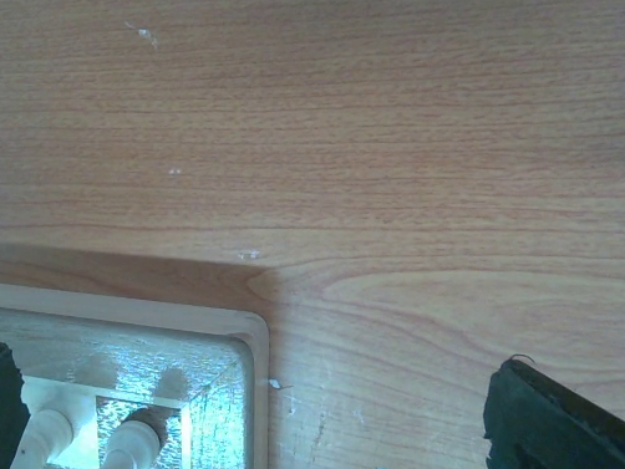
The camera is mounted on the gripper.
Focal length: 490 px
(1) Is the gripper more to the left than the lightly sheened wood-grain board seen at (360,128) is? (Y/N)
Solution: Y
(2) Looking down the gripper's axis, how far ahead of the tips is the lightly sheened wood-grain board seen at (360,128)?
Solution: Looks like 7.7 centimetres.
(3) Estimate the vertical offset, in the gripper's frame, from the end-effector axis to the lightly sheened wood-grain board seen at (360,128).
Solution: It's 2.8 centimetres up.
